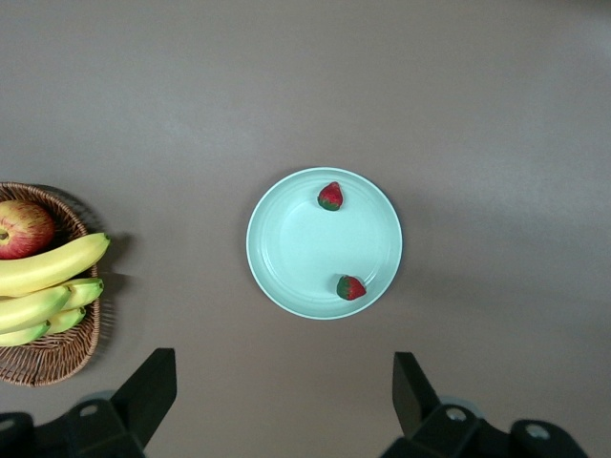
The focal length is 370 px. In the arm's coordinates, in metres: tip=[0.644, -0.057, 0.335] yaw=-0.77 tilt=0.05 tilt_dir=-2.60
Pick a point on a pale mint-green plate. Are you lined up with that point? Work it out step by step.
Pale mint-green plate: pixel (302, 245)
Going straight down, the gripper lands at: (303, 246)
Offset right in the image ≈ -0.003 m
Offset up in the image ≈ 0.001 m
Image right, in the arm's axes = (cos(yaw), sin(yaw)) = (cos(-0.77), sin(-0.77)) = (0.718, -0.696)
Image up, in the arm's axes = (-sin(yaw), cos(yaw)) = (0.696, 0.718)
Move = offset right * image right + offset up * image up = -0.003 * (0.718, -0.696) + 0.001 * (0.696, 0.718) = (-0.001, 0.003) m
Goal = tip + move = (0.644, -0.057) + (-0.001, 0.003) = (0.643, -0.054) m
Distance to move = sqrt((-0.001)^2 + 0.003^2) = 0.003 m
Lined up (within 0.02 m)? 0.003 < 0.02, so yes
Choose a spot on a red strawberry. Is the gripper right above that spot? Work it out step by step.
Red strawberry: pixel (329, 197)
Going straight down, the gripper lands at: (303, 246)
Offset right in the image ≈ 0.034 m
Offset up in the image ≈ 0.065 m
Image right, in the arm's axes = (cos(yaw), sin(yaw)) = (cos(-0.77), sin(-0.77)) = (0.718, -0.696)
Image up, in the arm's axes = (-sin(yaw), cos(yaw)) = (0.696, 0.718)
Move = offset right * image right + offset up * image up = 0.034 * (0.718, -0.696) + 0.065 * (0.696, 0.718) = (0.070, 0.023) m
Goal = tip + move = (0.644, -0.057) + (0.070, 0.023) = (0.714, -0.034) m
Distance to move = sqrt(0.070^2 + 0.023^2) = 0.074 m
Lined up (within 0.02 m)? 0.074 >= 0.02, so no
